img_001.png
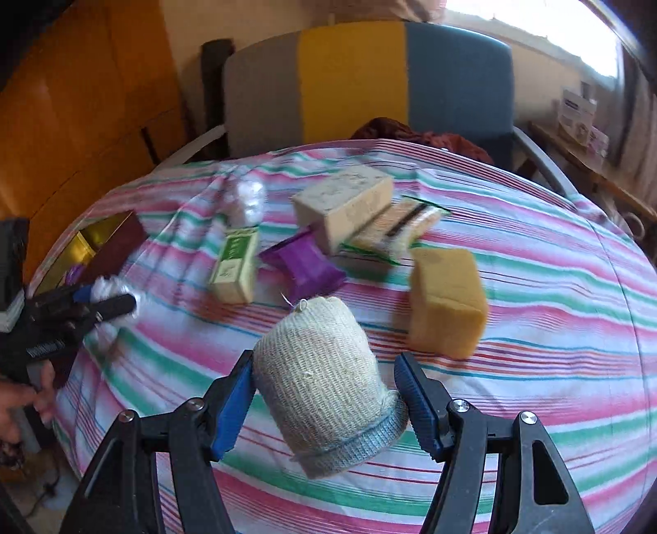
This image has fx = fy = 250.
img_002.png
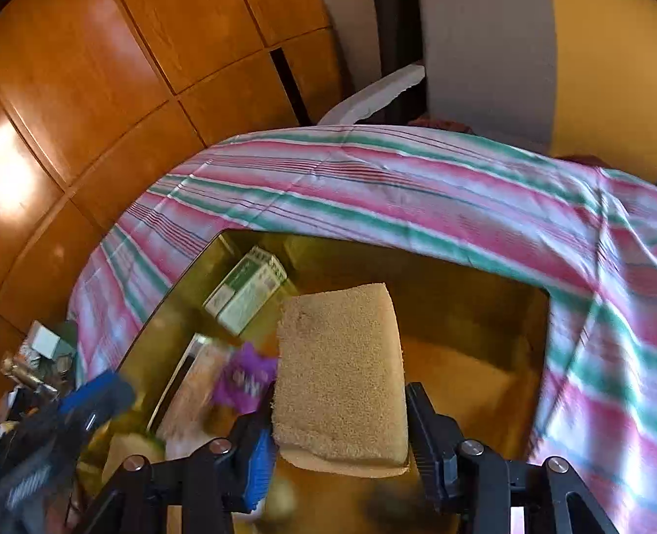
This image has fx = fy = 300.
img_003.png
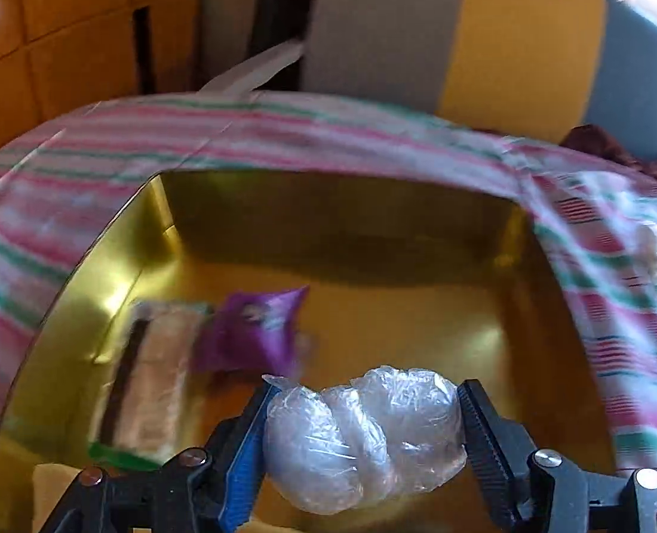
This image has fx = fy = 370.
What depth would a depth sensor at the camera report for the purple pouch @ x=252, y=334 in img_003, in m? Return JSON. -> {"answer_m": 0.176}
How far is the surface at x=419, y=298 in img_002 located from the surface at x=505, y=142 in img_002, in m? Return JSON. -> {"answer_m": 0.739}
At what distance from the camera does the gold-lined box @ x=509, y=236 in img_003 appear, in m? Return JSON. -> {"answer_m": 0.242}
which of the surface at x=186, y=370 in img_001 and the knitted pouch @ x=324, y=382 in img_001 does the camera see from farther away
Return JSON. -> {"answer": "surface at x=186, y=370 in img_001"}
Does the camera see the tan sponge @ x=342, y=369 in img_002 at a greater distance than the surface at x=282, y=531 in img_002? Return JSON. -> {"answer": false}
